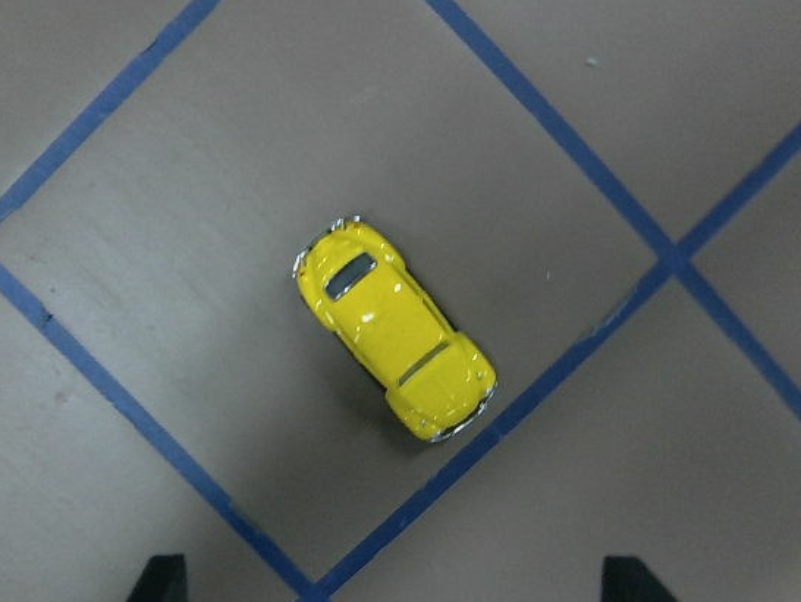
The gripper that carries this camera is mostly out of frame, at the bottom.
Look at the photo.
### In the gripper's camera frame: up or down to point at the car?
up

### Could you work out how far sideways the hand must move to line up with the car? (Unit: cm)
1.3 centimetres right

